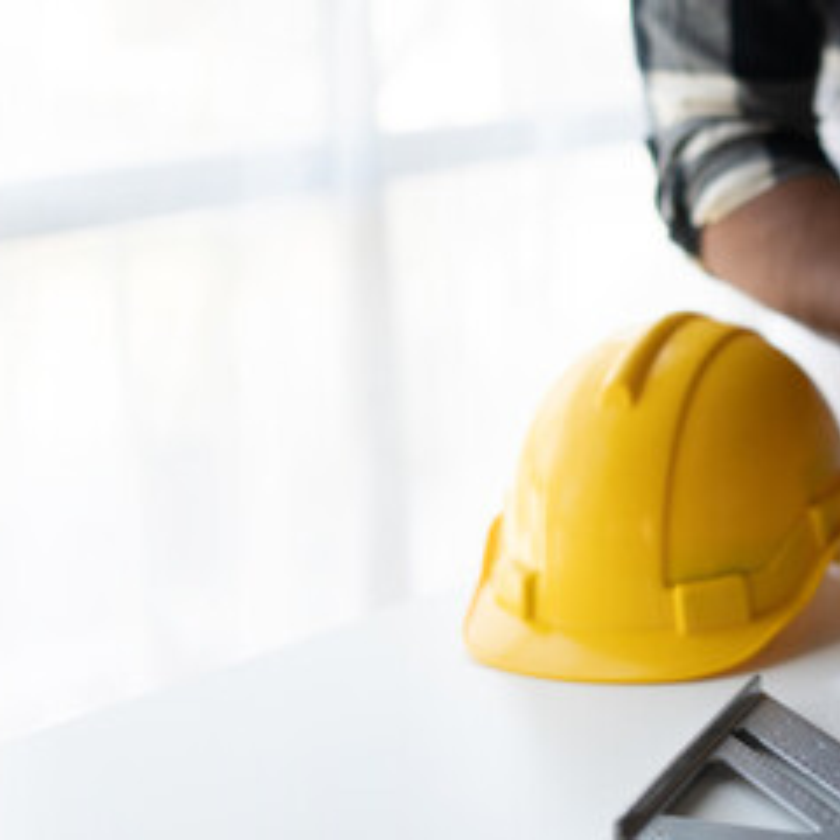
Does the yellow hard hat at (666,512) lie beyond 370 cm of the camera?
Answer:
no
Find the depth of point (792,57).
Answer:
The camera sees point (792,57) at a depth of 229 cm.
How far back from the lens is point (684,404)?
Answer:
From the lens, point (684,404) is about 186 cm away.
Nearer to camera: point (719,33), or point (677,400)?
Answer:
Depth-wise, of point (719,33) and point (677,400), the nearer is point (677,400).
